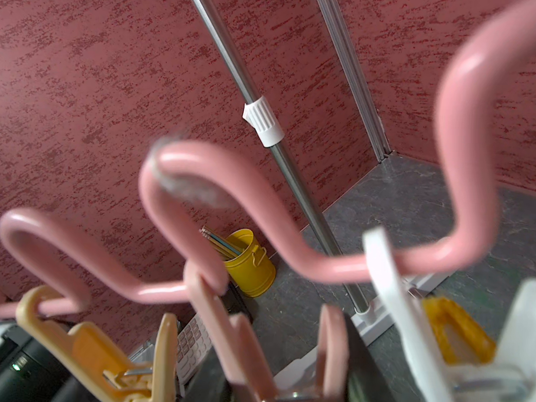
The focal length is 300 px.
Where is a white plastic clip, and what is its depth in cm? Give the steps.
Pixel: (260, 116)
Edges: (252, 103), (273, 145)
Span in the image = √((273 - 252)² + (145 - 103)²) = 47 px
Real span ≈ 4.9 cm
Distance = focal length · real span / span in the image = 300 · 4.9 / 47 = 31.3 cm
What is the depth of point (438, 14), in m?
0.545
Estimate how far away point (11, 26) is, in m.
0.527
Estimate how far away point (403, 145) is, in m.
0.868
